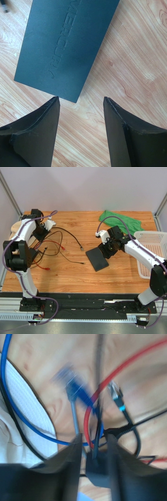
Should the hand be moved left or right to match up with the blue network connector at (76, 386)?
=> left
What's the along-axis gap between the gripper tips and the blue network connector at (76, 386)?
=> ~90 mm
